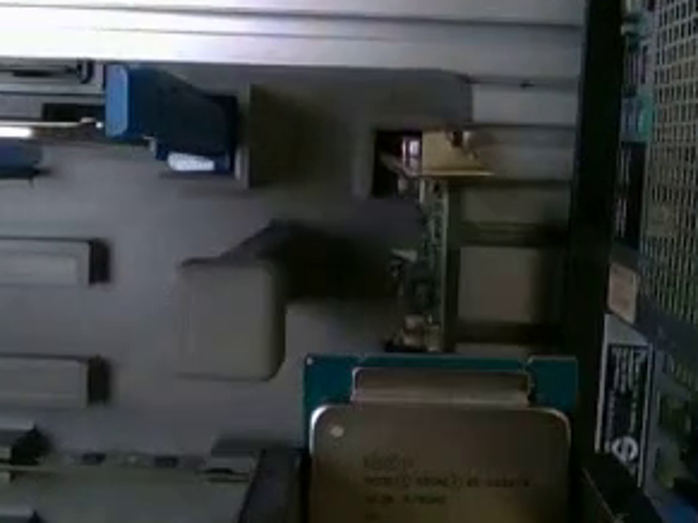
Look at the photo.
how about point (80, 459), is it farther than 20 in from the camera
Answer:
no
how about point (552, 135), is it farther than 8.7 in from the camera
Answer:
yes
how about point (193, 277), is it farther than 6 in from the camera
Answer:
yes
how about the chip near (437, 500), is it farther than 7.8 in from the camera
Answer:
no
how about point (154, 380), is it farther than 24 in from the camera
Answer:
no
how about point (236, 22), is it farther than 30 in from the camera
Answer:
no
